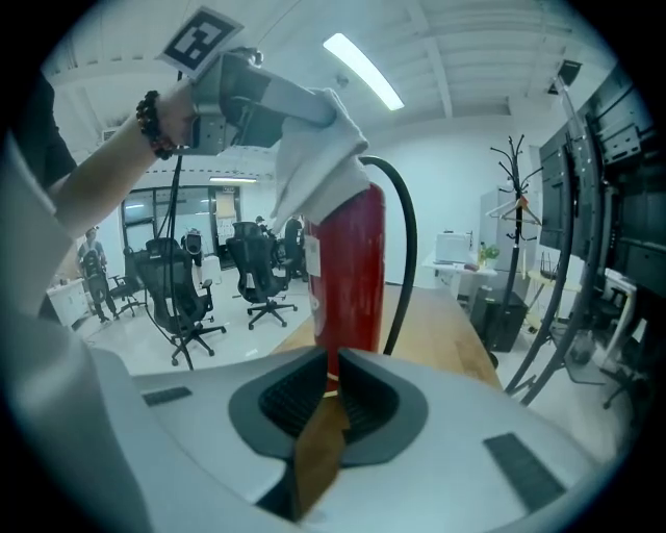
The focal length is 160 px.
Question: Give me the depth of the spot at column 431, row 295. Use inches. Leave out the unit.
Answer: 27.7

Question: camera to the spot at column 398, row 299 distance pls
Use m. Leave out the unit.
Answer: 0.695

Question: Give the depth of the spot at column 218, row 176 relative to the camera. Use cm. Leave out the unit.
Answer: 321.7

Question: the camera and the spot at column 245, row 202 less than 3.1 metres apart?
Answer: no

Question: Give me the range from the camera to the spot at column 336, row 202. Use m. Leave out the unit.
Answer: 0.175

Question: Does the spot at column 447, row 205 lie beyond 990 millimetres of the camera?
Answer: yes

